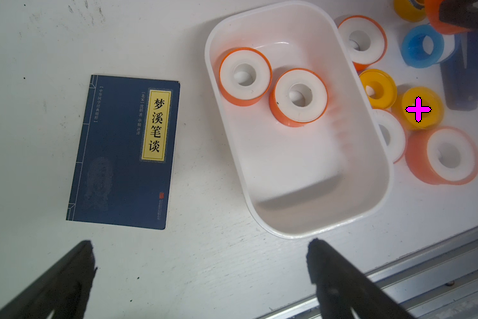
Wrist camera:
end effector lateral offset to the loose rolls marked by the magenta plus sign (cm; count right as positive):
30
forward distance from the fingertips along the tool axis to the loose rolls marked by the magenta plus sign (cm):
22
